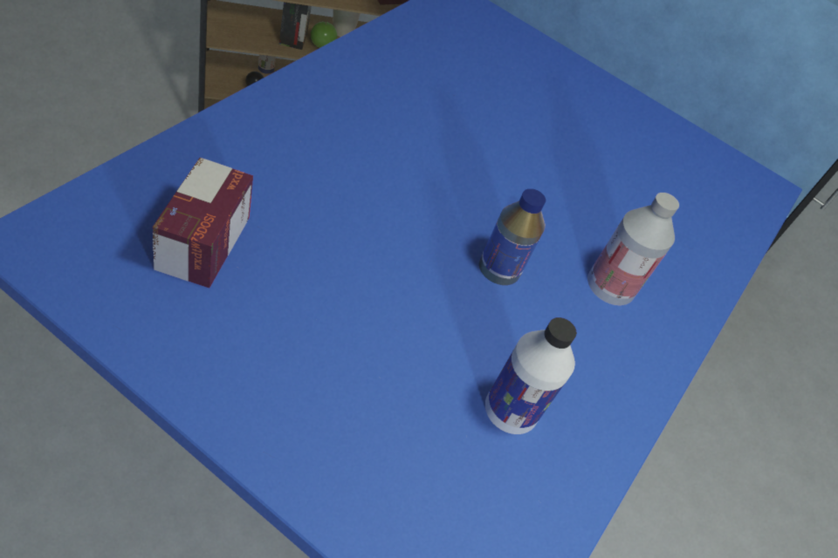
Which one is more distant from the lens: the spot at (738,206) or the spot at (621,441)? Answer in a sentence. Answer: Checking the spot at (738,206) against the spot at (621,441), the farther from the camera turns out to be the spot at (738,206).
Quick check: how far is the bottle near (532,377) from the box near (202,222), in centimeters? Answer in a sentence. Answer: The direct distance between the bottle near (532,377) and the box near (202,222) works out to 40.2cm.
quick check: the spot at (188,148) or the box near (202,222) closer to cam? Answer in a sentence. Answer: The spot at (188,148) and the box near (202,222) differ in depth, and the closer of them is the box near (202,222).
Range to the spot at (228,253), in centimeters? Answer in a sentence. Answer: The estimated depth of the spot at (228,253) from the camera is 94.6cm.
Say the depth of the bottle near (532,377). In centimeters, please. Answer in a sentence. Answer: In camera coordinates, the bottle near (532,377) has a depth of 80.2cm.
